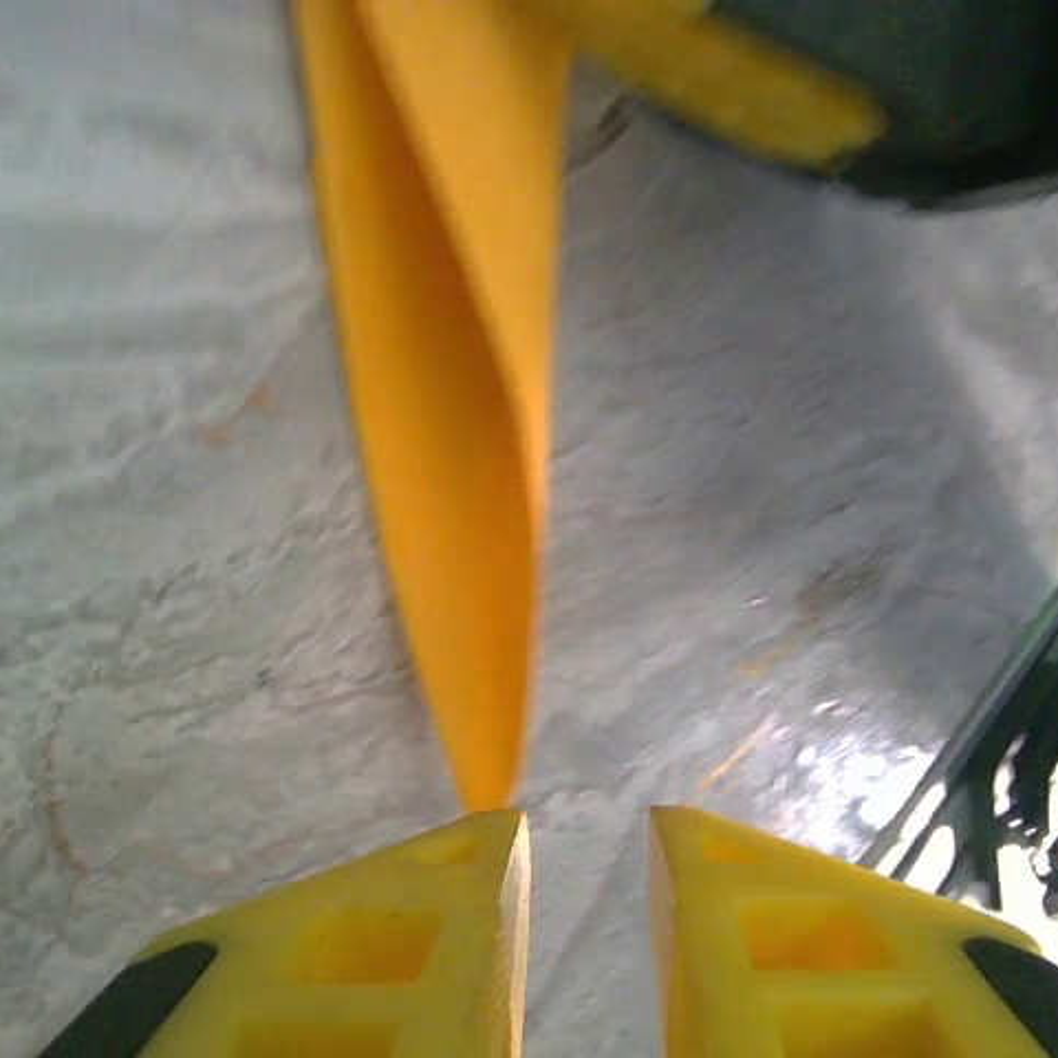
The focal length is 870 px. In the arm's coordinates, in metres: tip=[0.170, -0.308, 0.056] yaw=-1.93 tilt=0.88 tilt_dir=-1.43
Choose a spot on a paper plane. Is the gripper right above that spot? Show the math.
Paper plane: pixel (455, 441)
Spot straight below the gripper: (357, 760)
Offset right in the image ≈ 0.016 m
Offset up in the image ≈ 0.046 m
Image right, in the arm's axes = (cos(yaw), sin(yaw)) = (cos(-1.93), sin(-1.93)) = (-0.352, -0.936)
Image up, in the arm's axes = (-sin(yaw), cos(yaw)) = (0.936, -0.352)
Move = offset right * image right + offset up * image up = 0.016 * (-0.352, -0.936) + 0.046 * (0.936, -0.352) = (0.037, -0.031) m
Target = tip + move = (0.170, -0.308) + (0.037, -0.031) = (0.207, -0.339) m
Distance to move = sqrt(0.037^2 + (-0.031)^2) = 0.048 m
Lined up (within 0.02 m)? 0.048 >= 0.02, so no
